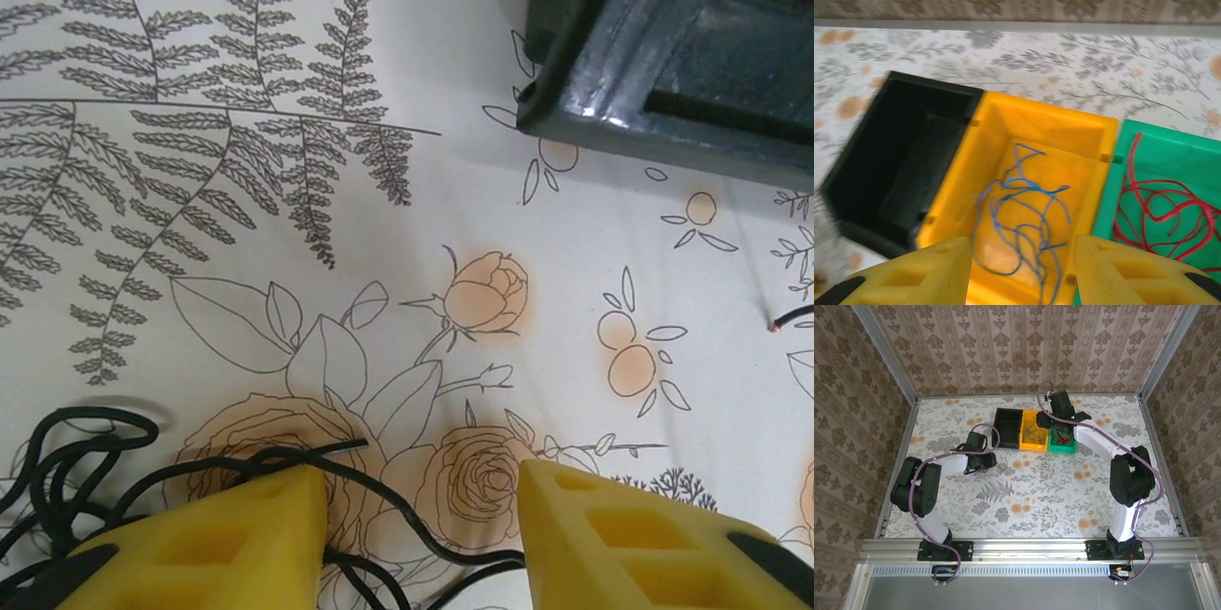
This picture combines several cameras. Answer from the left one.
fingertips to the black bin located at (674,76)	8cm.
